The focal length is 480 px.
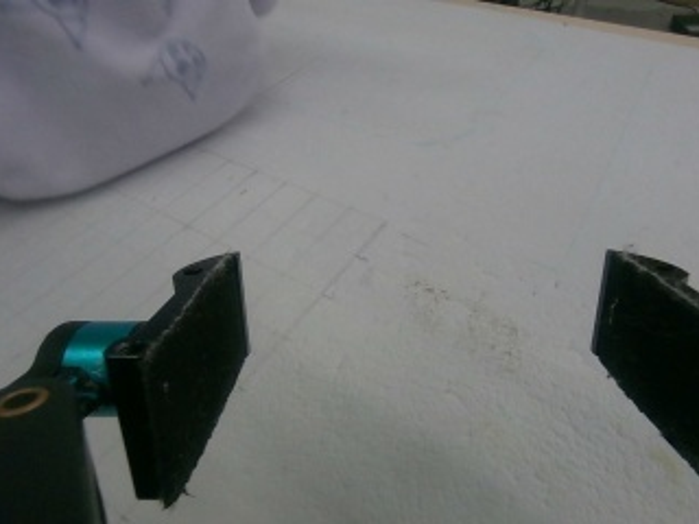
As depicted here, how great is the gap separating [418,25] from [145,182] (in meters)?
0.24

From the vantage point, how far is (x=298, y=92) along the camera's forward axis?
30.1 cm

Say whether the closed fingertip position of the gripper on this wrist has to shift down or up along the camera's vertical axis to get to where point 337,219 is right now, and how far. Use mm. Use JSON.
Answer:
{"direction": "up", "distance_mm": 26}

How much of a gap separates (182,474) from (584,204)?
0.661 feet

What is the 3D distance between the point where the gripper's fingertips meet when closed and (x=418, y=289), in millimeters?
75

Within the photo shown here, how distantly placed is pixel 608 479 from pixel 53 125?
0.834 ft

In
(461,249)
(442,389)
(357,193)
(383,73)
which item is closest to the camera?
(442,389)

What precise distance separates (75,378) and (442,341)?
0.398 feet

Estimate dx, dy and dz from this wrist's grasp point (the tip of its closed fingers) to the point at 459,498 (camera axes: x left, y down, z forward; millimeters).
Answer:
(-17, 61, 21)

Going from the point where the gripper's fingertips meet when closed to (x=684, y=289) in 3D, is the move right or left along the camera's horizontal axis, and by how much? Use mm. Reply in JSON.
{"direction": "right", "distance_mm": 41}

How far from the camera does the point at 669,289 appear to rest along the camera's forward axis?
0.249 feet

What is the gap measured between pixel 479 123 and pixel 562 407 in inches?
6.72

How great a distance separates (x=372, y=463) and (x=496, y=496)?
1.44 inches

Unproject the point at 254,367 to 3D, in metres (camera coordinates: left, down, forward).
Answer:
(0.033, 0.037, 0.167)

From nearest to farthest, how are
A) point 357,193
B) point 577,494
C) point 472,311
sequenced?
point 577,494 → point 472,311 → point 357,193

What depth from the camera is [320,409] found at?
154mm

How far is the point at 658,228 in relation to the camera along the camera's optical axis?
200mm

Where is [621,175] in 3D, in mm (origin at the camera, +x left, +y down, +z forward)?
(-133, -42, 225)

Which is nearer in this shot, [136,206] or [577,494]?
[577,494]

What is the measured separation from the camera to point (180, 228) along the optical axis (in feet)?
0.72

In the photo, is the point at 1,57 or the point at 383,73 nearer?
the point at 1,57

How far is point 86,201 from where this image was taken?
23.8cm

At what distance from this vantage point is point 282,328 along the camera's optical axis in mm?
178

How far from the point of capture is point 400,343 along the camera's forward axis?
0.17m

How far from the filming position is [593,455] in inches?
5.41

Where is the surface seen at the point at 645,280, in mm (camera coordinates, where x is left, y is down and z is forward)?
(-52, 3, 81)
